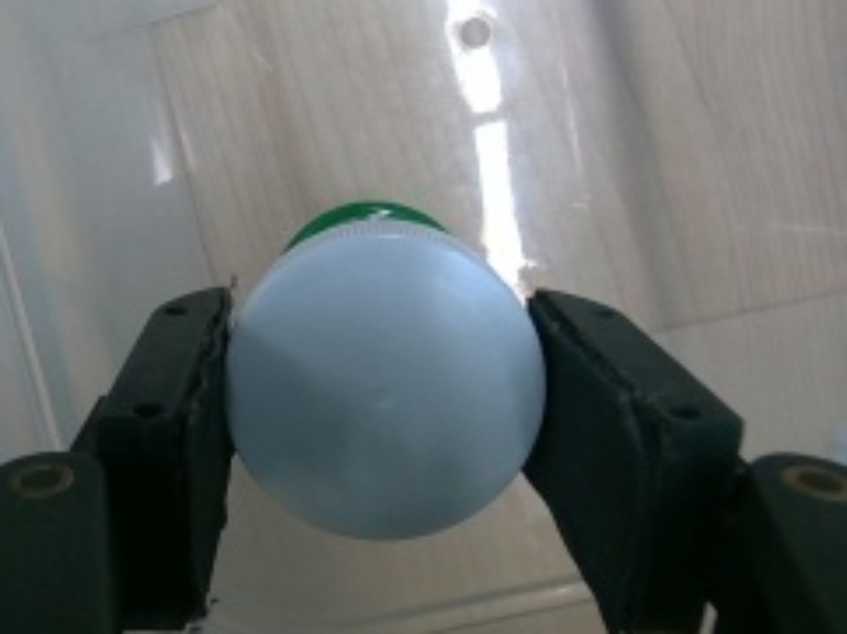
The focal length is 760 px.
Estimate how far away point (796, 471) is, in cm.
6.8
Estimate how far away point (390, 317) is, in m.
0.087
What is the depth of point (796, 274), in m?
0.166
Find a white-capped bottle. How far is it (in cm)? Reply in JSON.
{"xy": [379, 390], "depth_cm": 8.8}
